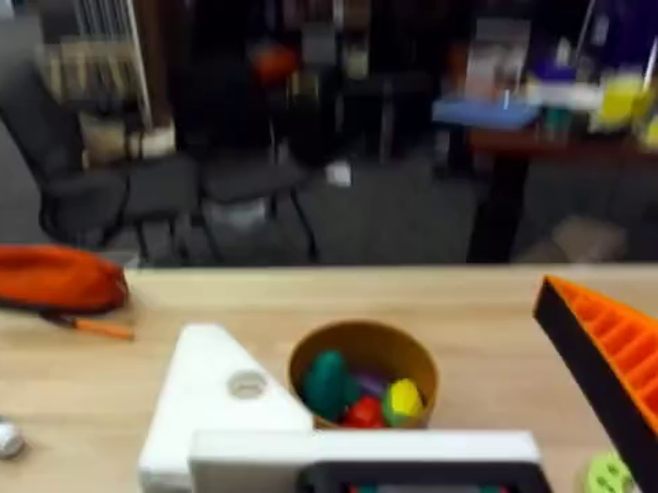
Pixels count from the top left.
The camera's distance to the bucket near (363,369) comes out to 2 ft.
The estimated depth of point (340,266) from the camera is 8 ft.
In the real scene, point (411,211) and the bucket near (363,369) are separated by 8 ft, point to point.
